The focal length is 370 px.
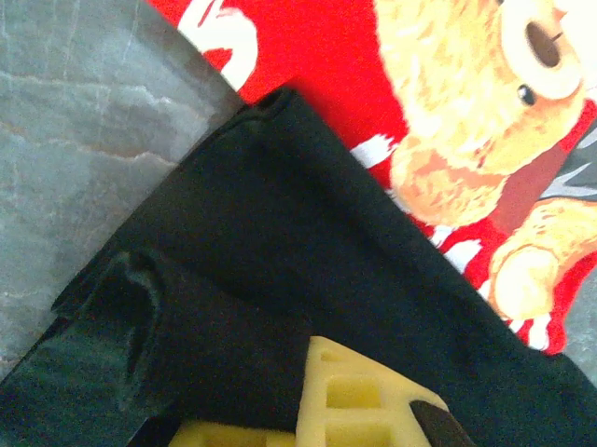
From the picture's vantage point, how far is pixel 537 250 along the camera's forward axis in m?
0.167

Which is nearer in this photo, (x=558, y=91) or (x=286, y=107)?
(x=286, y=107)

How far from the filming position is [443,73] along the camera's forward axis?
0.115 m

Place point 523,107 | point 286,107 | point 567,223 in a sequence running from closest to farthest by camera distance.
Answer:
1. point 286,107
2. point 523,107
3. point 567,223

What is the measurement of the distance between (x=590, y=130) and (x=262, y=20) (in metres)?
0.142

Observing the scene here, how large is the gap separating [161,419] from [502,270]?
155mm

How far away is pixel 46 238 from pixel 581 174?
21.4 centimetres

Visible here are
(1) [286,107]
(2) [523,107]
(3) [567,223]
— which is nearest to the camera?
(1) [286,107]

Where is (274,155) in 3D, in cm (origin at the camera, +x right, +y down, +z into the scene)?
(-0.7, -2.4, 12.7)

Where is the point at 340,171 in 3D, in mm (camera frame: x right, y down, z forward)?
(16, -17, 121)

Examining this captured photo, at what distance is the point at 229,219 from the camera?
13.9 centimetres

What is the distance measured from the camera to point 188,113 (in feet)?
0.432

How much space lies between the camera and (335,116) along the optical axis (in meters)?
0.115

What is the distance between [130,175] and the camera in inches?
5.06

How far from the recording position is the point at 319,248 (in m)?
0.154

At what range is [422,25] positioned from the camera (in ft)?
0.357

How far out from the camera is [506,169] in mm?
136

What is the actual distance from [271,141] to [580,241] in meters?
0.154

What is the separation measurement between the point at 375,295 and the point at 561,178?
9.5 centimetres

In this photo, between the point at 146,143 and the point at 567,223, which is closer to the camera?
the point at 146,143

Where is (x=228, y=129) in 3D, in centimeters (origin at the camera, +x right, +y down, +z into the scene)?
(-2.3, -3.3, 12.7)

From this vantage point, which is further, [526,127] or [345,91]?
[526,127]

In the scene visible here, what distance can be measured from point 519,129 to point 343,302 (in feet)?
0.325
